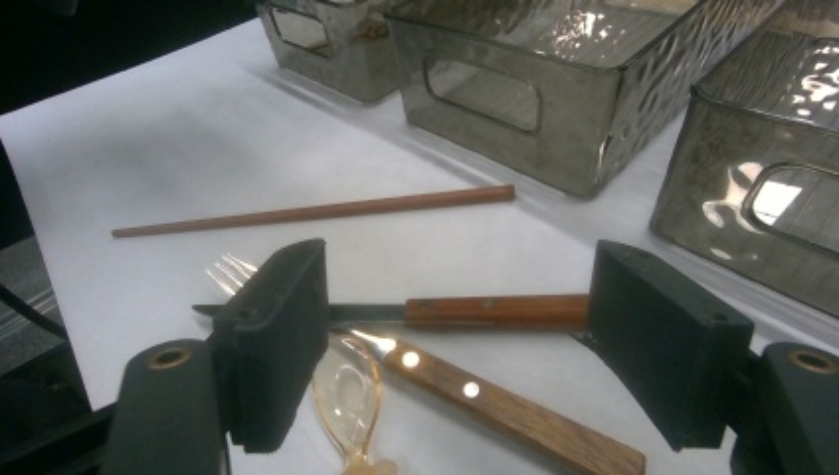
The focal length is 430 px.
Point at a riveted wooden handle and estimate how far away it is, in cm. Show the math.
Location: (592, 454)
Edge pixels: (505, 433), (521, 399)
Size in pixels = √((521 - 505)² + (433 - 399)²) = 38 px
True size ≈ 1.3 cm
Depth = focal length · true size / size in pixels = 430 · 1.3 / 38 = 14.7 cm
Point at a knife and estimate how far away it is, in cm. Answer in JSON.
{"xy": [529, 311], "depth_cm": 18.1}
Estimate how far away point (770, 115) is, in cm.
14.5
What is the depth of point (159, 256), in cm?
25.5
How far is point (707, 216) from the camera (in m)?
0.184
